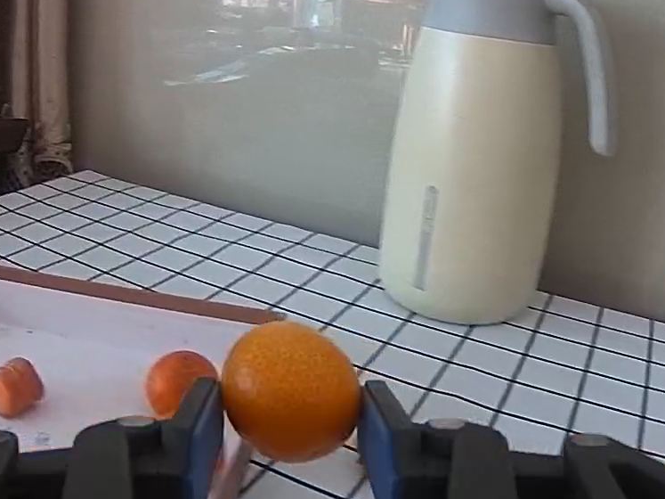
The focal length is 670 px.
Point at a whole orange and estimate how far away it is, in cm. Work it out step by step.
Position in the image: (288, 402)
Edge pixels: (238, 339), (342, 444)
Size in the image = √((342 - 238)² + (444 - 339)²) = 148 px
Real size ≈ 3.2 cm
Depth = focal length × real size / size in the image = 670 × 3.2 / 148 = 14.5 cm
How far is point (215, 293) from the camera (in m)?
0.533
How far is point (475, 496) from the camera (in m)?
0.074
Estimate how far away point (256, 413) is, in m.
0.133
